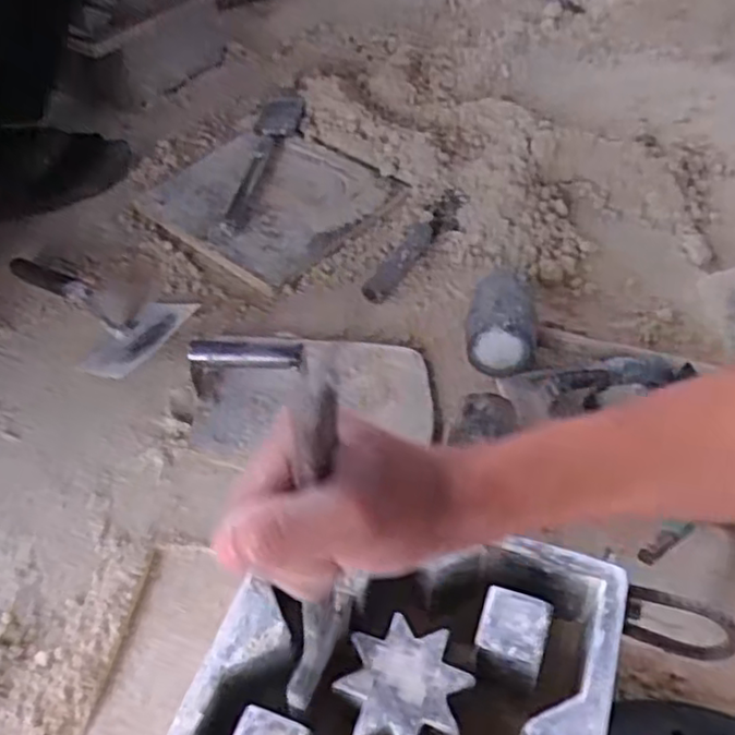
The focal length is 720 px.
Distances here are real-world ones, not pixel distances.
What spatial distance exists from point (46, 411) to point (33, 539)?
0.463ft

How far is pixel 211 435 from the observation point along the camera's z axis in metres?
0.677

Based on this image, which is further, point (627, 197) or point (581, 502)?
point (627, 197)

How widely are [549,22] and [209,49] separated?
55.7cm

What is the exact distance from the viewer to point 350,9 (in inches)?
48.69

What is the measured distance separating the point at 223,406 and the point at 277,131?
0.448 meters

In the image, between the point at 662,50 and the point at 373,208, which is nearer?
the point at 373,208

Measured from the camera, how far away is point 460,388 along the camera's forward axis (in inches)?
28.89

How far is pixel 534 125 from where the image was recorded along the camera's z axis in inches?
36.98

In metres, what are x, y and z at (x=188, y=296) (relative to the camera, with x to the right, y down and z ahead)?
(-0.199, -0.079, 0.797)

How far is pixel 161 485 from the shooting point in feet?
2.129

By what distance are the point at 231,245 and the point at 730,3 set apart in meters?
0.901

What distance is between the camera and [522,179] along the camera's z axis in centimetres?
88.2

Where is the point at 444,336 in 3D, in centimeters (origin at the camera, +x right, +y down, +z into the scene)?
(8.2, -3.3, 77.1)

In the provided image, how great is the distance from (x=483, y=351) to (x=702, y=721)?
1.140 feet

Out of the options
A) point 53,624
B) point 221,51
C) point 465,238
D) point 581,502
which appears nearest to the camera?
point 581,502

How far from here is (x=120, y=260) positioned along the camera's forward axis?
83.8cm

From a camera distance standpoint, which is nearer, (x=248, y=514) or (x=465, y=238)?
(x=248, y=514)

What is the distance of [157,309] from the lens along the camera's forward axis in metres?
0.749

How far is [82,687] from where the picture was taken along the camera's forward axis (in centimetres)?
53.7

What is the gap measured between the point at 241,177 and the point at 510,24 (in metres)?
0.578

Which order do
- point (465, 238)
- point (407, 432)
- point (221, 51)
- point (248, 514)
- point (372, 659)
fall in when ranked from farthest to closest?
1. point (221, 51)
2. point (465, 238)
3. point (407, 432)
4. point (372, 659)
5. point (248, 514)

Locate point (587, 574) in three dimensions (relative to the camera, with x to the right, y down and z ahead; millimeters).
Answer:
(140, 131, 458)
